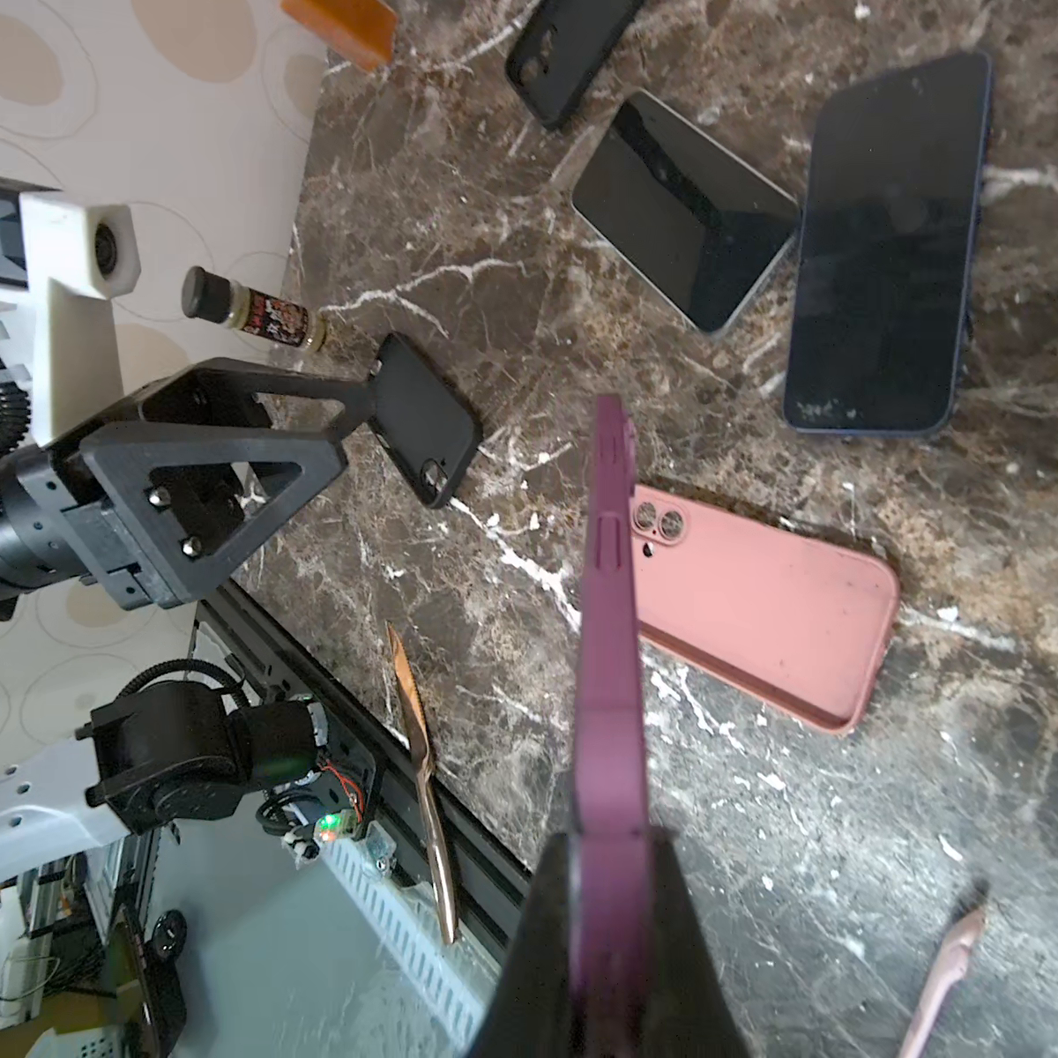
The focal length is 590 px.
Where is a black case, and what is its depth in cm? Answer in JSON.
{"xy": [566, 41], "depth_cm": 38.5}
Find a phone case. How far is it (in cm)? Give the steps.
Pixel: (771, 607)
Edge pixels: (726, 681), (774, 528)
Size in pixels = √((774 - 726)² + (681 - 528)²) = 160 px
Actual size ≈ 7.3 cm
Distance = focal length · actual size / size in pixels = 590 · 7.3 / 160 = 26.9 cm
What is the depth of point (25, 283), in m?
0.21
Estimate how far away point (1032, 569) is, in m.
0.22
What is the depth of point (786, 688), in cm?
27.3
